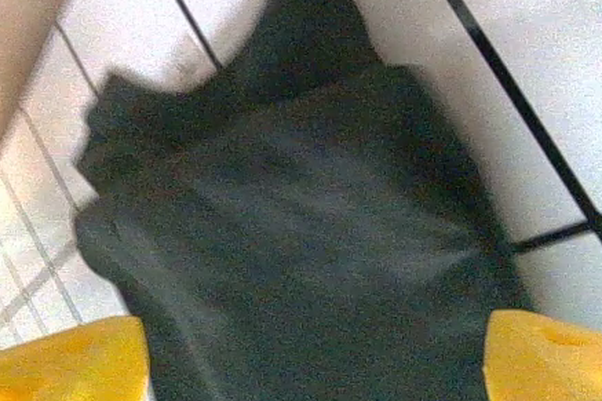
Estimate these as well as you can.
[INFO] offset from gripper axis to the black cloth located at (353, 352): Right 1.6 cm, down 8.4 cm
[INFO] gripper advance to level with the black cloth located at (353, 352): 7.4 cm
